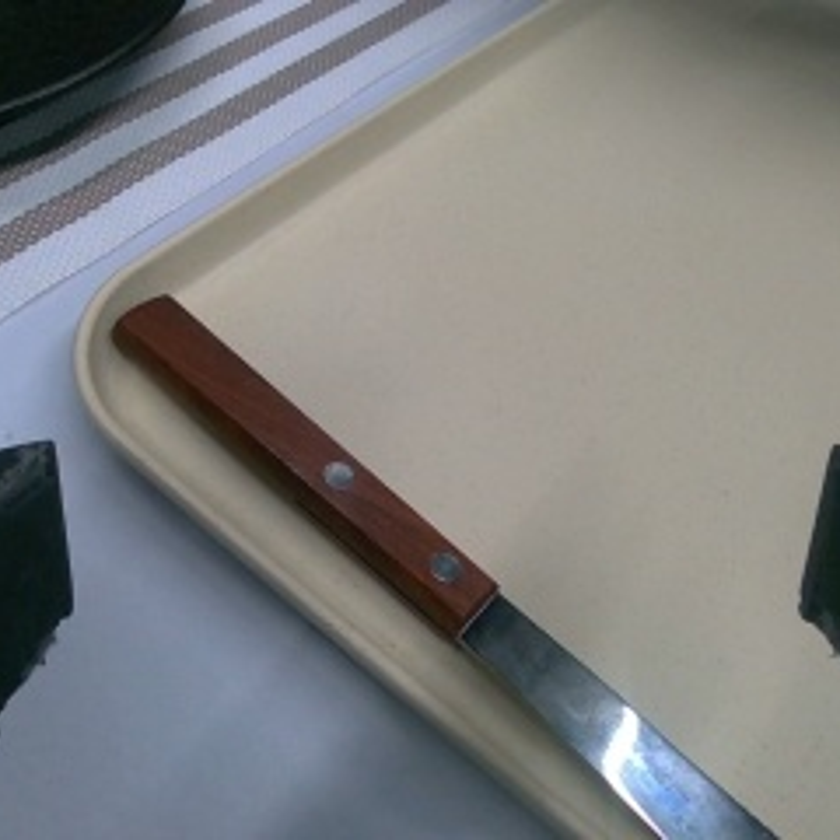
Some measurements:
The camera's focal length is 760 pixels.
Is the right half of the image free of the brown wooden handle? Yes.
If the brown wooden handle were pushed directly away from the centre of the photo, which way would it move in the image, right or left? Left.
